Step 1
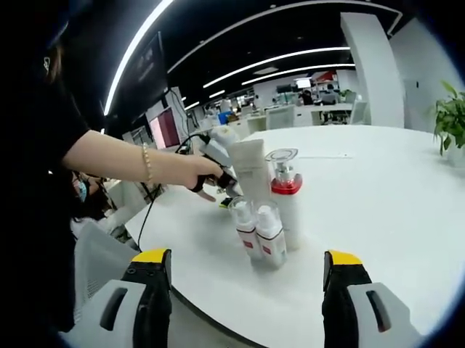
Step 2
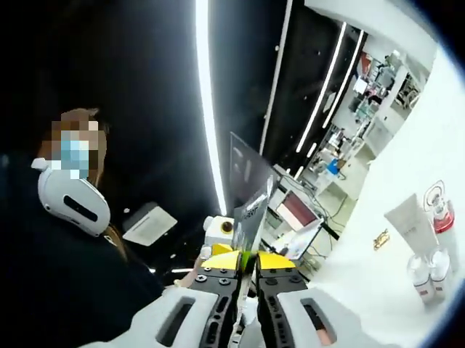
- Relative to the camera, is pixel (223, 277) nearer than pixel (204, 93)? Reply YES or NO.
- YES
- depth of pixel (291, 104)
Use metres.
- about 3.49 metres
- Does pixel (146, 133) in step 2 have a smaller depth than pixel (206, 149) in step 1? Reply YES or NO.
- NO
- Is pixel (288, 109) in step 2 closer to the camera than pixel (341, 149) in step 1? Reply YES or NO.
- NO
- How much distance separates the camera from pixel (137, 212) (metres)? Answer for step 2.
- about 2.14 metres
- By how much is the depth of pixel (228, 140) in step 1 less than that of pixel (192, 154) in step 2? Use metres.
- 2.17 metres
